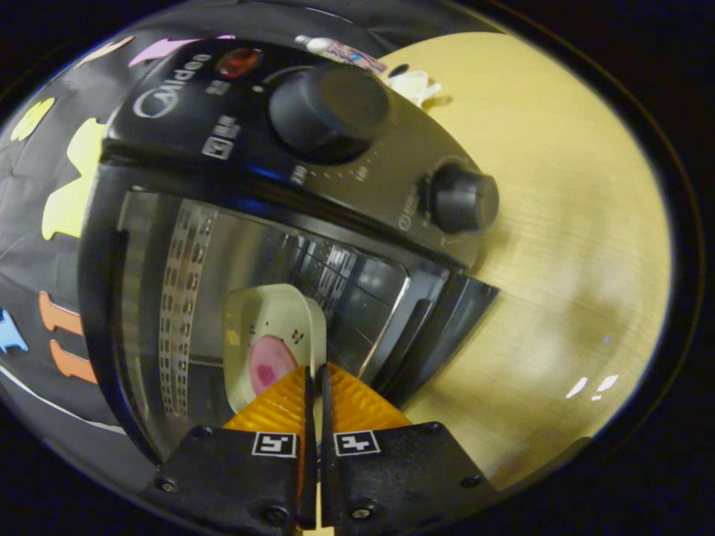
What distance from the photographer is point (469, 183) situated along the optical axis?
9.2 cm

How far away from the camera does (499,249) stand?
0.500 ft

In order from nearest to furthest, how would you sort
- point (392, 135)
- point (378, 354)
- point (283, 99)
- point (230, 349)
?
point (283, 99) < point (392, 135) < point (378, 354) < point (230, 349)

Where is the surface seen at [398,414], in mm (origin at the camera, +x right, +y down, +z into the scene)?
(22, 71, 86)

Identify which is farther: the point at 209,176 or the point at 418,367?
the point at 418,367

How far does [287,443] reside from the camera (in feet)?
0.184

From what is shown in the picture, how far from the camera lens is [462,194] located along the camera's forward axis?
94 millimetres

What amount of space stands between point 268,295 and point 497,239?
0.190 meters

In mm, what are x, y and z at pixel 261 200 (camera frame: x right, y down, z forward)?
(-30, -25, 68)

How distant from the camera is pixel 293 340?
166 millimetres

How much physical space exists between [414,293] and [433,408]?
105 millimetres

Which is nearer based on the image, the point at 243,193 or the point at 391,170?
the point at 243,193

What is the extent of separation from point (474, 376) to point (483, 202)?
0.416 feet

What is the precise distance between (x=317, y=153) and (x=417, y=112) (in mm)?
58

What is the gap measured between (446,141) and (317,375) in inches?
6.29

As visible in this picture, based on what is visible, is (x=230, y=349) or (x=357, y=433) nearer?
(x=357, y=433)

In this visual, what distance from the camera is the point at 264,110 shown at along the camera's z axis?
53 millimetres

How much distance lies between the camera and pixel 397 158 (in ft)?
0.277

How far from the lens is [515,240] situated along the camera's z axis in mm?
143

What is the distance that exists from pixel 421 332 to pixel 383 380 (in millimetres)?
49

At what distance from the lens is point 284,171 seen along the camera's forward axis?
0.064 m

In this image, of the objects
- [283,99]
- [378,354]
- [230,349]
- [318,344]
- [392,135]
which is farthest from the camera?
[230,349]

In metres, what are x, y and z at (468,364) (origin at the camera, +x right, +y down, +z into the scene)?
(0.082, 0.075, 0.145)
